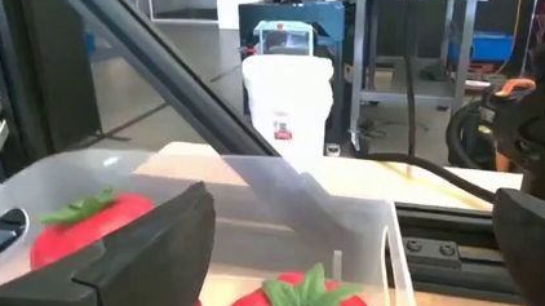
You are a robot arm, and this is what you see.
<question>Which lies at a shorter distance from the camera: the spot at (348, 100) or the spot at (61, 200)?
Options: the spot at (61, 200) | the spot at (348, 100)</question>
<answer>the spot at (61, 200)</answer>
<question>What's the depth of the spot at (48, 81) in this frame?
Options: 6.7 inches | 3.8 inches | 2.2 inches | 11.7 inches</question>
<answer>11.7 inches</answer>
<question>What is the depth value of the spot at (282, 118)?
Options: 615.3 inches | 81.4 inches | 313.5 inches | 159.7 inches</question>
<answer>81.4 inches</answer>
